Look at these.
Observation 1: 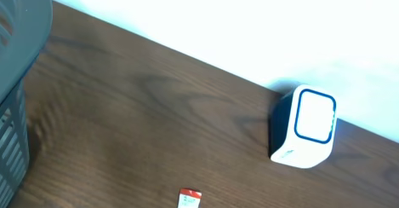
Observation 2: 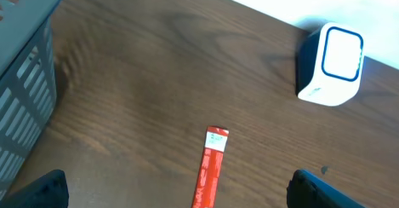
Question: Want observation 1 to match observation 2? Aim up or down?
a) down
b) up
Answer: a

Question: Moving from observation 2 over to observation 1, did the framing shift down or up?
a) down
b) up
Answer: b

